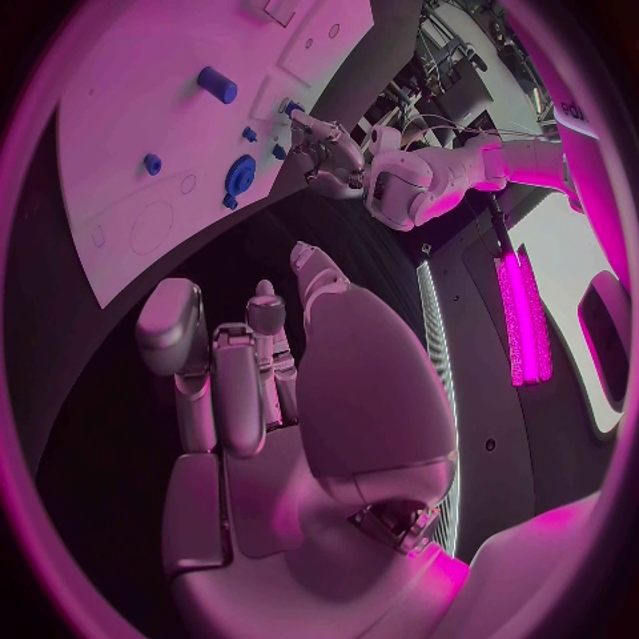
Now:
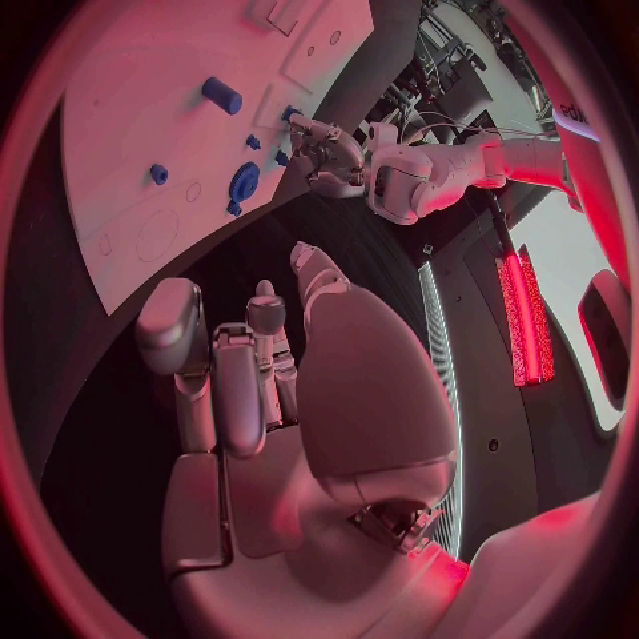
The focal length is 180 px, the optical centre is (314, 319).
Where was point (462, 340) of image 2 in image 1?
[460, 340]
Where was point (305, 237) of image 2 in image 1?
[304, 235]
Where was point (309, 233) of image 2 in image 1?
[307, 229]
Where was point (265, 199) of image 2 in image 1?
[262, 193]
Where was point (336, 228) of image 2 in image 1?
[334, 225]
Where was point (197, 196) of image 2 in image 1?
[192, 188]
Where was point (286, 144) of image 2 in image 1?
[284, 138]
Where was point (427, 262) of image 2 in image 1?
[426, 262]
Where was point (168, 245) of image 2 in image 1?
[162, 237]
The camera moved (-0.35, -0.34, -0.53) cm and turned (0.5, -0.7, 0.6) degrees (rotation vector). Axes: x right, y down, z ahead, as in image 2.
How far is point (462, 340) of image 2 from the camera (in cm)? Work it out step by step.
Match in image 1: (460, 340)
Lens distortion: too large to triangulate
Estimated depth ≈ 142.2 cm
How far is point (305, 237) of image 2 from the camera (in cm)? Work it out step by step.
Match in image 1: (304, 235)
Lens distortion: too large to triangulate
Estimated depth ≈ 105.6 cm
